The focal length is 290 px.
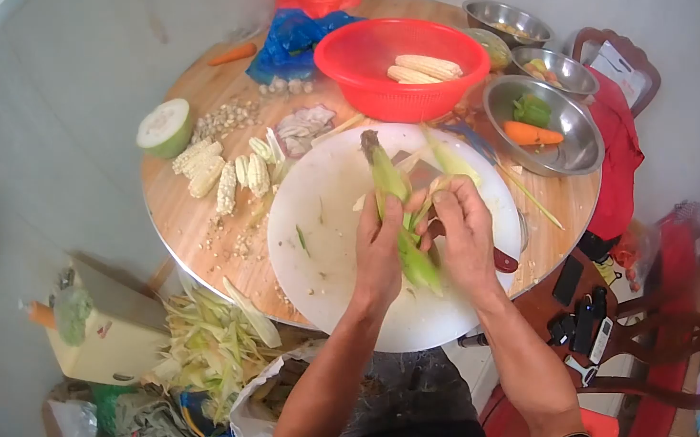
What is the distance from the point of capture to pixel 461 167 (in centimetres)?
48.9

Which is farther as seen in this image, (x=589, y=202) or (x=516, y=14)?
(x=516, y=14)

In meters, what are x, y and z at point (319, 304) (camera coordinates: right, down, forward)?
(-0.045, 0.126, 0.415)

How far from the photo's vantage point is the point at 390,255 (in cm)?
31.4

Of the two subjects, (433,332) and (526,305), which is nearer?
(433,332)

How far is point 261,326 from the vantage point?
420mm

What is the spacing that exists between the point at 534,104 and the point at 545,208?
0.874 ft

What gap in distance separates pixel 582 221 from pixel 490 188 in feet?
0.768

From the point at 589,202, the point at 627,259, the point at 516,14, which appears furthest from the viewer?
the point at 627,259

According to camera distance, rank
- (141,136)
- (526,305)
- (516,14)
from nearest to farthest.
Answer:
(141,136)
(526,305)
(516,14)

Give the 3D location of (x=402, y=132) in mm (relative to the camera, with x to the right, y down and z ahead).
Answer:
(103, -169, 556)

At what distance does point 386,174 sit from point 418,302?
0.634 feet

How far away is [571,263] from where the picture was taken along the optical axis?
0.706 metres

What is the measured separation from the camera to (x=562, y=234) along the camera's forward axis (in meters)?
0.455

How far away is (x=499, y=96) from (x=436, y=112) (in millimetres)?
169

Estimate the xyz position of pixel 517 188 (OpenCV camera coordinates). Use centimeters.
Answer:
(33.1, -5.9, 51.4)

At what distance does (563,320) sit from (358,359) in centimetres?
68.2

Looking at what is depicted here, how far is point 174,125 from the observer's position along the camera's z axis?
1.868ft

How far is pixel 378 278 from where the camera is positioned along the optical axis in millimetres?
314

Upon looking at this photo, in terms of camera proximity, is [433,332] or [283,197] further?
[283,197]

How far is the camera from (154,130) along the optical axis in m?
0.570

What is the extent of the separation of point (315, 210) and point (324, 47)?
38.8cm

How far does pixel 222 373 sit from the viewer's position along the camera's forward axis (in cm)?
70.1
